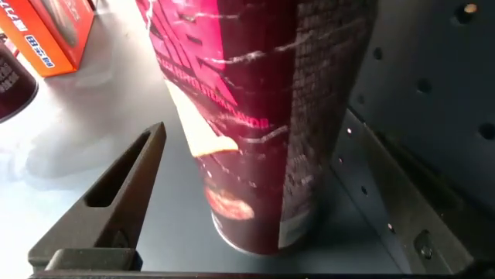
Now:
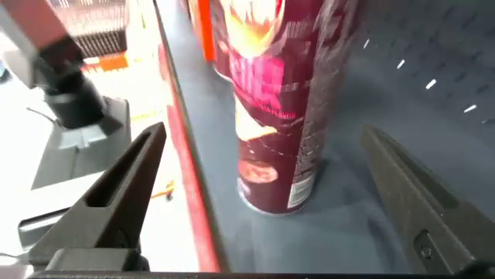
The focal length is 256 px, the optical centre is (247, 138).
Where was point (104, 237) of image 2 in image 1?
on the gripper
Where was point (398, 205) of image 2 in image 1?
on the gripper
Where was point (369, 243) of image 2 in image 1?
out of view
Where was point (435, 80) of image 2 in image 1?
hidden
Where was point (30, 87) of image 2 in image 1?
out of view
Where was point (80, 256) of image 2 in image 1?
on the gripper
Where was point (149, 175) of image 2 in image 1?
on the gripper
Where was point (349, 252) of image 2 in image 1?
out of view
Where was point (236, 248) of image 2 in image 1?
out of view
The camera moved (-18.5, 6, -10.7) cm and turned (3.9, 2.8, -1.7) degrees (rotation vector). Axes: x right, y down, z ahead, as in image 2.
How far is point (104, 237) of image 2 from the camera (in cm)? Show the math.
In image 1: it moves with the camera, so can't triangulate
Depth ≈ 6.8 cm
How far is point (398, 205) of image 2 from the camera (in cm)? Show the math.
In image 1: it moves with the camera, so can't triangulate
Depth ≈ 9.1 cm
